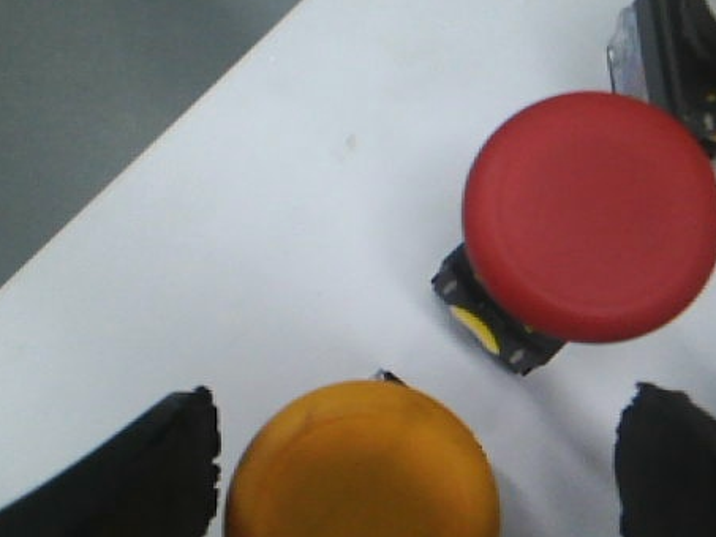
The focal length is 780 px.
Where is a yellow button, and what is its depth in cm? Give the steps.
Pixel: (364, 504)
Edges: (225, 524), (498, 524)
Span in the image = 498 - 225 = 273 px
Physical span ≈ 3.8 cm
Distance from the camera = focal length · physical span / span in the image = 780 · 3.8 / 273 = 10.9 cm
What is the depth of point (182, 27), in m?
0.979
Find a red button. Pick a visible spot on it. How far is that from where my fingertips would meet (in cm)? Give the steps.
Where the fingertips would meet: at (417, 487), depth ≈ 11.6 cm
Red button: at (596, 218), depth ≈ 11.3 cm
Ahead = object depth - fingertip depth = 11.3 - 11.6 = -0.3 cm
Right of the fingertips ≈ 2.6 cm
Down from the fingertips ≈ -4.0 cm
Total distance = √(ahead² + right² + down²) = √((-0.3)² + 2.6² + (-4.0)²) = 4.8 cm
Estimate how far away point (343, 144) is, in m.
0.192
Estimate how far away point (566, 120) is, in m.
0.115
